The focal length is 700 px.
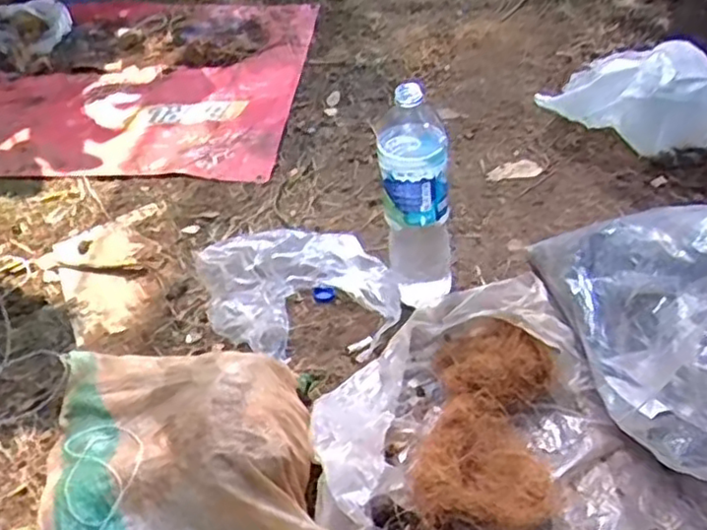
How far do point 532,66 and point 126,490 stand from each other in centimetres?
118.3

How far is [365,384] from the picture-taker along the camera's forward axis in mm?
860

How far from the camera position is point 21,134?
4.578ft

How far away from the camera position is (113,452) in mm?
735

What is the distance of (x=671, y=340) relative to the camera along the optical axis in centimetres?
69.6

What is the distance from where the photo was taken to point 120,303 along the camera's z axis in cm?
100.7

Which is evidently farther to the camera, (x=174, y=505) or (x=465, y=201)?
(x=465, y=201)

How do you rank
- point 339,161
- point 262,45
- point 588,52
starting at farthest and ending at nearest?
point 262,45 > point 588,52 > point 339,161

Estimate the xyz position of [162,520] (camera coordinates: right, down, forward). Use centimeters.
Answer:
(-18.4, 24.7, 67.5)

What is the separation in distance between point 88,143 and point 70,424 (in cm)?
73.0

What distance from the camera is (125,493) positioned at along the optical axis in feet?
2.262

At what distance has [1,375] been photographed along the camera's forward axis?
0.914m

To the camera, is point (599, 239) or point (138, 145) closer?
point (599, 239)

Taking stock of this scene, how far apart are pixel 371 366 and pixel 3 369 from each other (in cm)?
48.8

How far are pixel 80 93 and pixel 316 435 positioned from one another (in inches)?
44.47

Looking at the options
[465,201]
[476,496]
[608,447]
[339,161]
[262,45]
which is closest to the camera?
[476,496]

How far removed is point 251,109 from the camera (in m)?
1.427

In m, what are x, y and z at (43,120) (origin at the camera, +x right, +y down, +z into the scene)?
(-0.641, -0.298, 1.442)

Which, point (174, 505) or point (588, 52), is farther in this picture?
point (588, 52)

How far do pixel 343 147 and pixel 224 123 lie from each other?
267 mm

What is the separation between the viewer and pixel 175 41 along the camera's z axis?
5.533 feet

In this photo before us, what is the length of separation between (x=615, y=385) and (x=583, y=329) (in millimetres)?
77

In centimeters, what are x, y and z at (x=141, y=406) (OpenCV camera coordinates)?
(-23.1, 15.4, 75.9)
